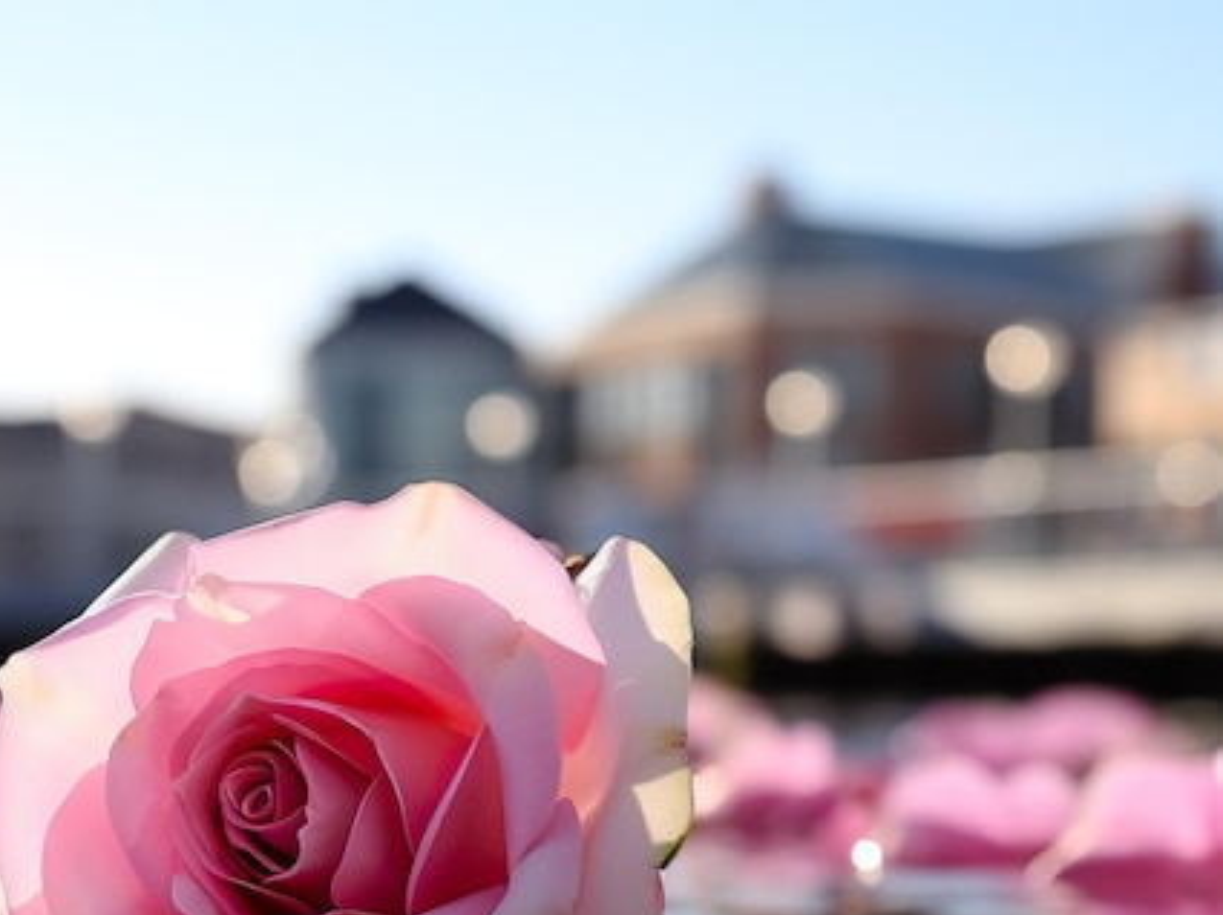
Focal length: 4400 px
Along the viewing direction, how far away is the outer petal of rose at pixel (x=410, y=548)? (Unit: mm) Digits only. 522
